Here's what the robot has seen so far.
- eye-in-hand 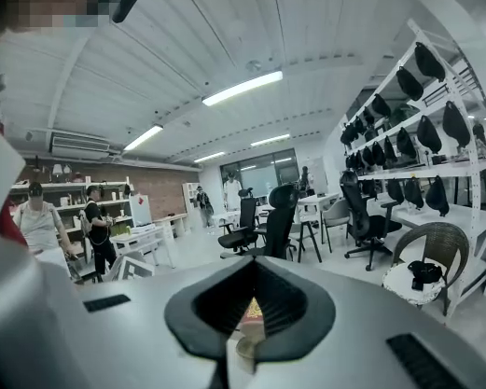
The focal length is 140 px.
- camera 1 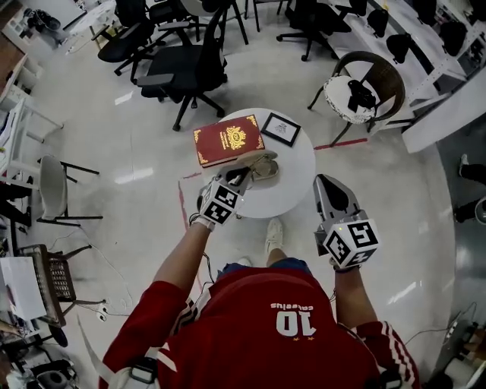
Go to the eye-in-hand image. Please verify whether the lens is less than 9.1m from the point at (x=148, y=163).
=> Yes
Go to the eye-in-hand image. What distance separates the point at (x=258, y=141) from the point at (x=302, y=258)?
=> 3.3m
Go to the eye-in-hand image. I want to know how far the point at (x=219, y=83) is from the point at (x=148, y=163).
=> 3.4m
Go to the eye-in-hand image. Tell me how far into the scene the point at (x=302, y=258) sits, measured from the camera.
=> 1.9m
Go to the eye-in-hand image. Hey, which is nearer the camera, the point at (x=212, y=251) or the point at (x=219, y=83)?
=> The point at (x=219, y=83)
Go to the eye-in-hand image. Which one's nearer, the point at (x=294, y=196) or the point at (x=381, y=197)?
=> The point at (x=294, y=196)
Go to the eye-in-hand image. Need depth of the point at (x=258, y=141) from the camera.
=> 4.0m
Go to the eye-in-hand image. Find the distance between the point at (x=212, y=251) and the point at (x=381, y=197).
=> 3.2m
